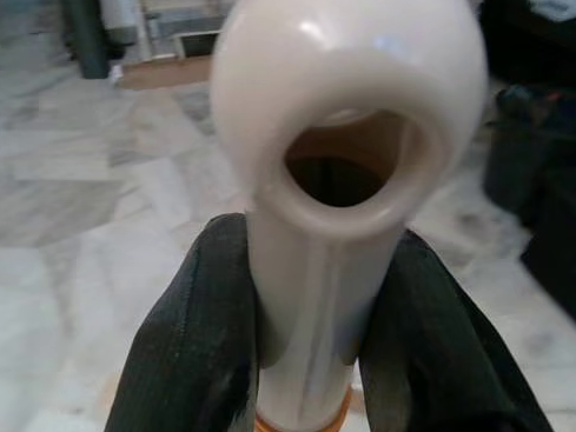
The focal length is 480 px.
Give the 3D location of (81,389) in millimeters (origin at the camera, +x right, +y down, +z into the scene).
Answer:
(-379, 319, 881)

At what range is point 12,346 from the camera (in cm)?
93.9

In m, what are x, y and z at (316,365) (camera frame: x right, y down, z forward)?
(0.005, 0.025, 0.082)

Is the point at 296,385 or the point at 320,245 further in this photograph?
the point at 296,385

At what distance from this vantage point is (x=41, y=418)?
84.3 cm

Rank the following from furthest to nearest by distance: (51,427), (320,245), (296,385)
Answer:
(51,427), (296,385), (320,245)

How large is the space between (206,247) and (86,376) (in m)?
0.947

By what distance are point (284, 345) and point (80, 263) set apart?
1147mm

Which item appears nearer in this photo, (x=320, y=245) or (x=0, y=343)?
(x=320, y=245)

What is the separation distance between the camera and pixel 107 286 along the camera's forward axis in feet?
3.465

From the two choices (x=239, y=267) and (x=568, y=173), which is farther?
(x=568, y=173)

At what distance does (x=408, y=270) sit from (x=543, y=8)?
1442mm

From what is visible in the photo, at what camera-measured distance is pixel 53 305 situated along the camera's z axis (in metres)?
1.014

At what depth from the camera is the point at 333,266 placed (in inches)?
2.50

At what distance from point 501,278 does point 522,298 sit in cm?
6.1

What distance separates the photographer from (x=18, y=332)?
96.1 centimetres

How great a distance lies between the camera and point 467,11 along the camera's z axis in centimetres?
6.8

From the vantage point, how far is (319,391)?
9.1 centimetres

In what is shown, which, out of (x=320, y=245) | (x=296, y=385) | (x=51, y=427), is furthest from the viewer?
(x=51, y=427)

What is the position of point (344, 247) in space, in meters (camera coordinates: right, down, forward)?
(0.007, 0.004, 0.061)

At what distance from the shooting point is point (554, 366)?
92.5 cm

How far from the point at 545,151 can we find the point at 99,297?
105.0 cm
